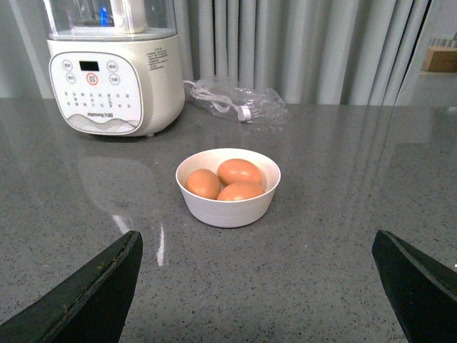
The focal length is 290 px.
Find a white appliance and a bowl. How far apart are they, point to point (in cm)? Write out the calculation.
White appliance: at (115, 63), depth ~ 42.3 cm
Bowl: at (218, 214), depth ~ 29.2 cm
Difference in the image plane ~ 26.1 cm
Depth difference = 42.3 - 29.2 = 13.1 cm
Straight-line distance = sqrt(difference in the image plane**2 + depth difference**2) = sqrt(26.1**2 + 13.1**2) = 29.2 cm
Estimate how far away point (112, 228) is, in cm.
31.2
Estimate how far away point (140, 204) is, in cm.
34.9
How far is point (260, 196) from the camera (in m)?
0.284
